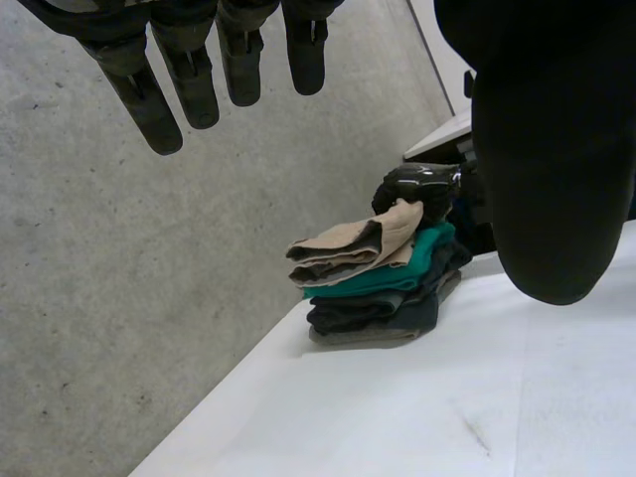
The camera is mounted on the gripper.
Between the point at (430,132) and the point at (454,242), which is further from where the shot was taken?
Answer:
the point at (430,132)
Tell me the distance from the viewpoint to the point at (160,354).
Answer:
approximately 26.4 inches
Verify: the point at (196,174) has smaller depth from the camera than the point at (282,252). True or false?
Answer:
true
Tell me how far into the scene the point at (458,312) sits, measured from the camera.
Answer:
approximately 22.4 inches
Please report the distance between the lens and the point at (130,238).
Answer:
approximately 26.9 inches
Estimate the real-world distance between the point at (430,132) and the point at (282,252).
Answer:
approximately 58.9 inches
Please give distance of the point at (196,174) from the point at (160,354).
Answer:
approximately 14.7 inches
